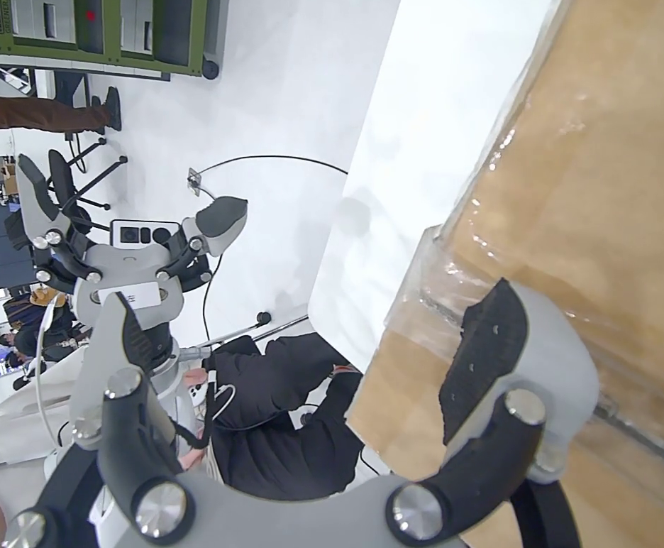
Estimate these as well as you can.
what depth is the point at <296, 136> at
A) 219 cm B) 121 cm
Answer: B) 121 cm
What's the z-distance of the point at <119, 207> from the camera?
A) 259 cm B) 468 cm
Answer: A) 259 cm
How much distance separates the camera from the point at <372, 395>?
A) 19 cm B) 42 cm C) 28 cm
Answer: A) 19 cm
